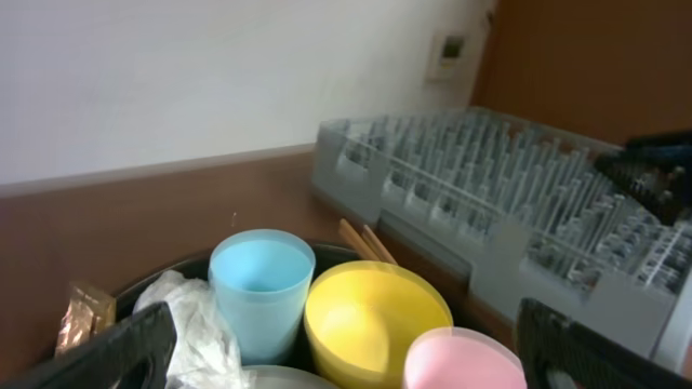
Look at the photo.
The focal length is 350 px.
| the bowl @ (372, 323) distance from lens | 0.325 m |
| pixel of the tissue | (190, 323) |
